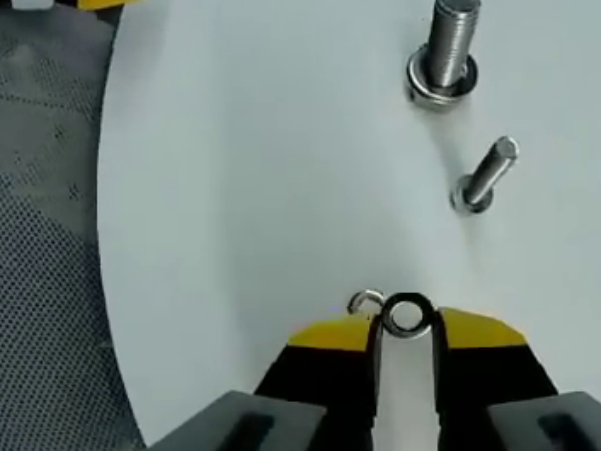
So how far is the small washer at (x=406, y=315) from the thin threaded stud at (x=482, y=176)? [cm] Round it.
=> About 6 cm
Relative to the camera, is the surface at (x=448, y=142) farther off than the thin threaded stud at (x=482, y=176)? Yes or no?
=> Yes
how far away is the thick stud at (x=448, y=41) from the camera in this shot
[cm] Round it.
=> About 12 cm
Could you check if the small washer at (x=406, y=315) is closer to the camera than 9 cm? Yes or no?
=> No
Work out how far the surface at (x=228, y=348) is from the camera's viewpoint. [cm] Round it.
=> About 17 cm
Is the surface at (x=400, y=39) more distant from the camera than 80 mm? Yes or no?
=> Yes
